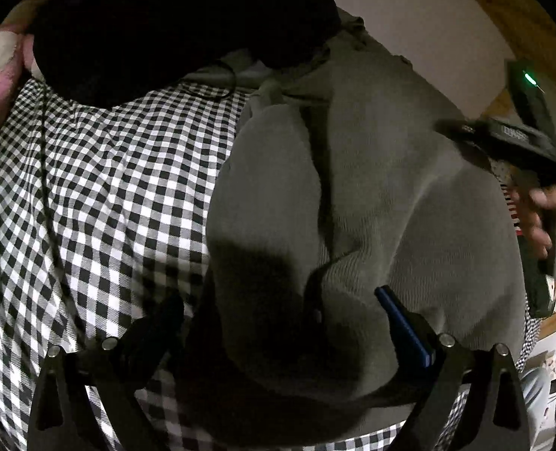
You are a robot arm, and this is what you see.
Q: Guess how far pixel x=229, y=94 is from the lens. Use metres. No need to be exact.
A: approximately 0.29 m
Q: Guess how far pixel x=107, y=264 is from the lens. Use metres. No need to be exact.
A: approximately 0.12 m
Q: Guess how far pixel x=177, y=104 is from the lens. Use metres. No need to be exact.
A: approximately 0.25 m
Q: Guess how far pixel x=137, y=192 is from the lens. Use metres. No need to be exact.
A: approximately 0.16 m
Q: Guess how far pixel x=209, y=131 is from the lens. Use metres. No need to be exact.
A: approximately 0.24 m
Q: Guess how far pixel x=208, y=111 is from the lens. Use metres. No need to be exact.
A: approximately 0.26 m
